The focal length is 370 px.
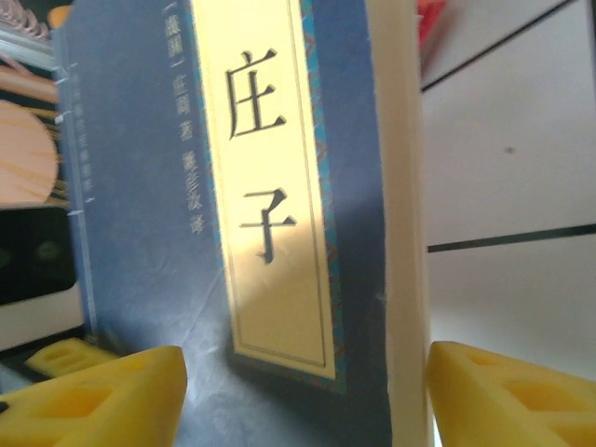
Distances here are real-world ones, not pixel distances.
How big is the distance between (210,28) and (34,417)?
0.086 metres

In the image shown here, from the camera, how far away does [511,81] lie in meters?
0.173

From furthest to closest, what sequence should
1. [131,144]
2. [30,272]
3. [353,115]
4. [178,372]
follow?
[30,272] > [131,144] > [178,372] > [353,115]

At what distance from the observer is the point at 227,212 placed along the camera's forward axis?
3.55 inches

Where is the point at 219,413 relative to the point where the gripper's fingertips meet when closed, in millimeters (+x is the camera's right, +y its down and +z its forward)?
(-24, 17, 8)

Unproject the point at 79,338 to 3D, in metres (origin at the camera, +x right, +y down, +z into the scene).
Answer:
(-0.092, 0.047, 0.154)

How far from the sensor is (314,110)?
0.235 feet

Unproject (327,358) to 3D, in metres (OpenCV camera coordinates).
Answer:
(0.006, 0.028, 0.077)

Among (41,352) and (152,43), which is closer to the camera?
(152,43)

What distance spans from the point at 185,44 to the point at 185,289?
6.4cm

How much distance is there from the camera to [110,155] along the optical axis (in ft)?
0.392

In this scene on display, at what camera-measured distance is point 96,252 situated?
0.431 ft

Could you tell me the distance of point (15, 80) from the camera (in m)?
0.721

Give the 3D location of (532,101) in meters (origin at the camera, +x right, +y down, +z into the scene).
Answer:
(0.105, -0.056, 0.162)

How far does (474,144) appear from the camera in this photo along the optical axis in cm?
18.6

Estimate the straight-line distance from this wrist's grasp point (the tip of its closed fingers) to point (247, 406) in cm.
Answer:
1.9

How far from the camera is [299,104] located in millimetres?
74

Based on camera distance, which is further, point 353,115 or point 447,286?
point 447,286

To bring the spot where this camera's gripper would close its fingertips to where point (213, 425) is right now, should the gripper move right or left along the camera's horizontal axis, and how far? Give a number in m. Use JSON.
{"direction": "left", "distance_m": 0.026}

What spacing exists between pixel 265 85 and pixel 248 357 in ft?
0.210

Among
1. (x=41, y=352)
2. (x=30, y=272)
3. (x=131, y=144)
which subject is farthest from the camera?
(x=30, y=272)

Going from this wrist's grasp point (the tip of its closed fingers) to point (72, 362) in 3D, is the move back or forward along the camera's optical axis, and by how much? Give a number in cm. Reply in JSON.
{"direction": "forward", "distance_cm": 3.8}

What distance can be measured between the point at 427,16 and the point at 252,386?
0.753 feet

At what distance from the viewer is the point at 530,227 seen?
0.154 meters

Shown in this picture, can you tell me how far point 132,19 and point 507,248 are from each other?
0.166 metres

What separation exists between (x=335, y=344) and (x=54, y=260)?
0.503 feet
